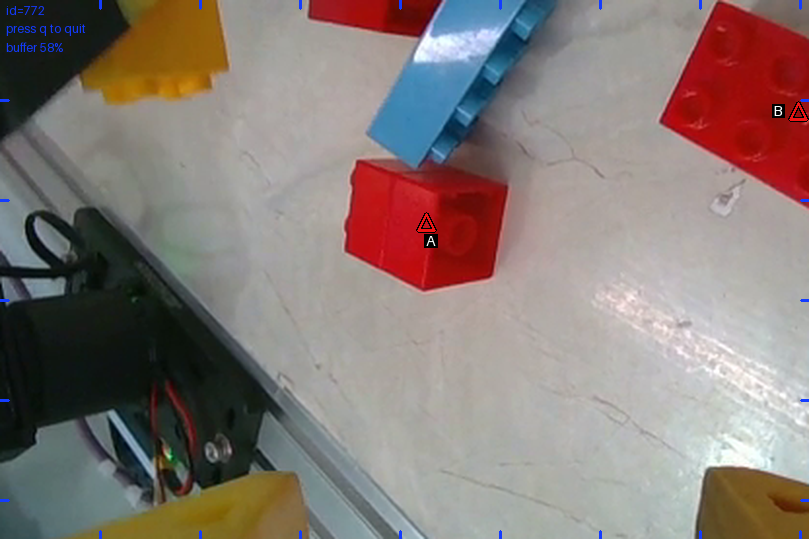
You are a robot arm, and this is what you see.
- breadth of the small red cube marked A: 1.9 inches
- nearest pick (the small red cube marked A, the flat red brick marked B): The flat red brick
